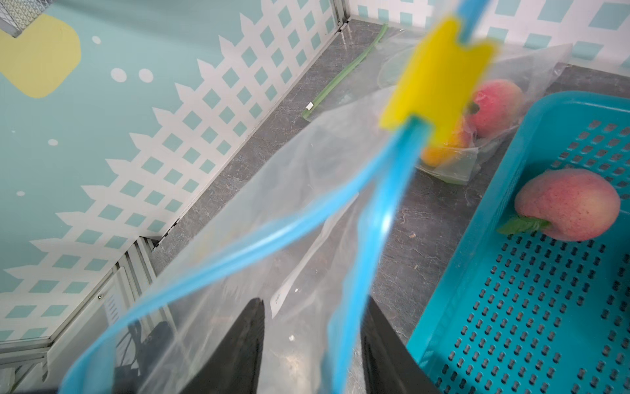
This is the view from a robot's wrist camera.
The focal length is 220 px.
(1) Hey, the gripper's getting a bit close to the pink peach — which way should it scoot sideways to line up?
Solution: right
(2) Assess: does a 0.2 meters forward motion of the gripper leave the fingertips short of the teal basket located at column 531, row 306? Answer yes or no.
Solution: No.
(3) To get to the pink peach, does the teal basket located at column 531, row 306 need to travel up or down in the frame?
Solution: up
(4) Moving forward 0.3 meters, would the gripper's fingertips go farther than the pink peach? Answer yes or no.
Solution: Yes.
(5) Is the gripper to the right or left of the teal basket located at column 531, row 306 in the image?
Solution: left
